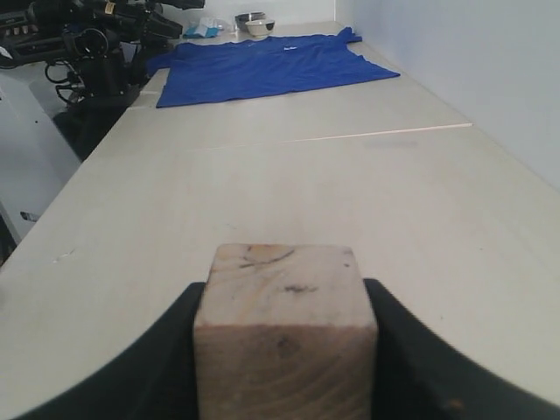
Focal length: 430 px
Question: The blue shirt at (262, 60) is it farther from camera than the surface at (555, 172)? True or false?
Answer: true

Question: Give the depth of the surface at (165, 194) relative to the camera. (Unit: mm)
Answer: ~637 mm

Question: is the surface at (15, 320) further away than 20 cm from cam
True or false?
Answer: true

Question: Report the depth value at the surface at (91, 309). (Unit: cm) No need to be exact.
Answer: ~44 cm

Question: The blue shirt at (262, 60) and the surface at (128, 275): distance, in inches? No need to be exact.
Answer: ~40 in

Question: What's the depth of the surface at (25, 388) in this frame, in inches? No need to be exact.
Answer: ~14 in

